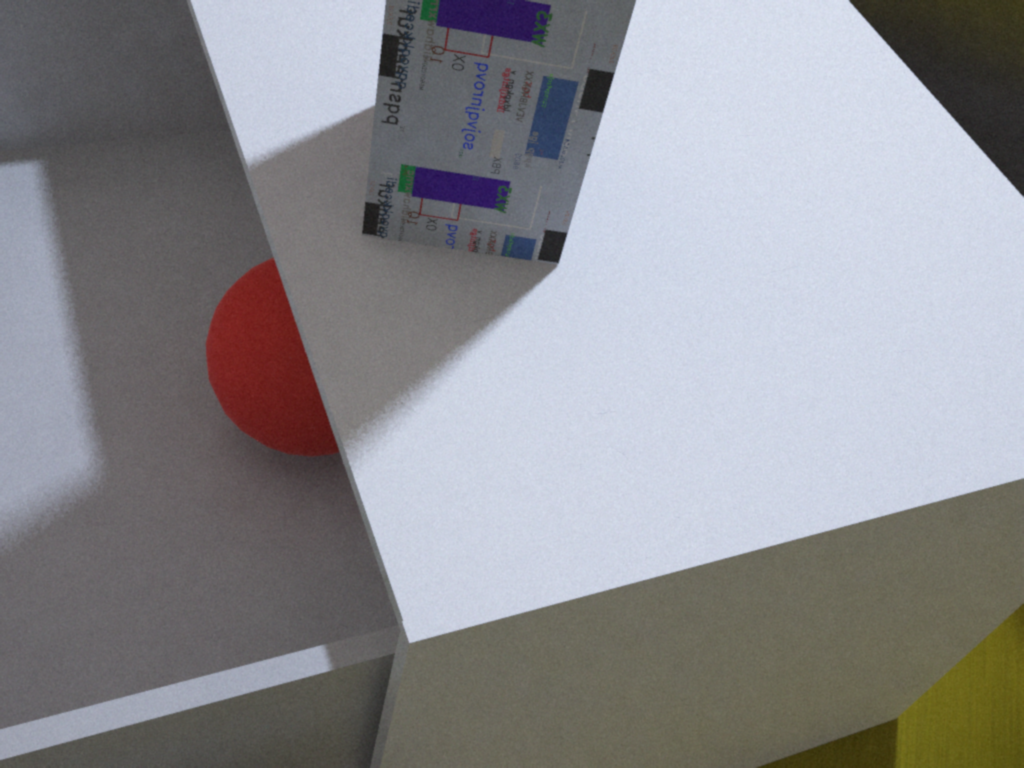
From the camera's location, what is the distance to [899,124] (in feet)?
1.564

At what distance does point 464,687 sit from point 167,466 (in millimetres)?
185

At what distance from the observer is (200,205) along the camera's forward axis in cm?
54.7

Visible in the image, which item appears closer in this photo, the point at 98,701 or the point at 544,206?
the point at 544,206

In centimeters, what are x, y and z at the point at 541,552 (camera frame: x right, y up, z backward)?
(0.8, -4.7, -31.3)

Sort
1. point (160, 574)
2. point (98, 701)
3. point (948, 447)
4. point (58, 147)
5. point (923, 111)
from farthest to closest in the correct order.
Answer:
point (58, 147), point (923, 111), point (160, 574), point (98, 701), point (948, 447)

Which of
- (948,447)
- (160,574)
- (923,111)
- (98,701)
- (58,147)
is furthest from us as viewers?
(58,147)

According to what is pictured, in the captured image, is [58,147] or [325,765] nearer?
[325,765]

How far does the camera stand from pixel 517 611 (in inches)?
11.79

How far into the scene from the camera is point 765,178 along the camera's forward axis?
0.437 meters

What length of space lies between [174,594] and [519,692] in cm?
14.7

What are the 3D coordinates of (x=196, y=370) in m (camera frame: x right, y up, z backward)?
(-0.136, 0.006, -0.484)

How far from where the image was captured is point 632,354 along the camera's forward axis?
0.366 metres

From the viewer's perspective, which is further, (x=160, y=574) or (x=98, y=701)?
(x=160, y=574)

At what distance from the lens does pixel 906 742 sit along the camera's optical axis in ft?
1.915

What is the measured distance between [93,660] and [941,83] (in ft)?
2.813

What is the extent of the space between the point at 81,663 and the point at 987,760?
1.484ft

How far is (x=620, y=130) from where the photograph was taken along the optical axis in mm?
440

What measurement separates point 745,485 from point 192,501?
0.223 m

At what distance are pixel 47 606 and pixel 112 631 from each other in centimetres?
2.6

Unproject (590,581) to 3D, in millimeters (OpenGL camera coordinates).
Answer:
(22, -54, -309)

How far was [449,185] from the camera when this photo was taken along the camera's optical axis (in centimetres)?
35.9

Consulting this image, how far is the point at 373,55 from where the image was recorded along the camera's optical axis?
0.442 m
